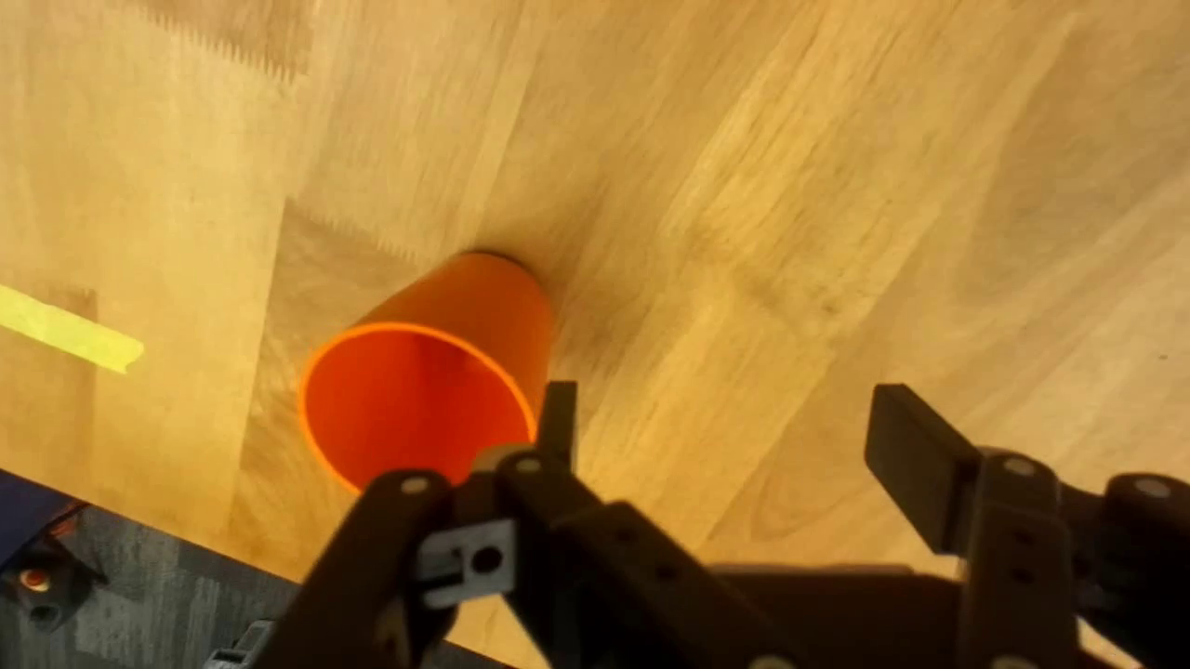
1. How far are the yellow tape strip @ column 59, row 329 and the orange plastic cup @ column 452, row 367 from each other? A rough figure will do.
20 centimeters
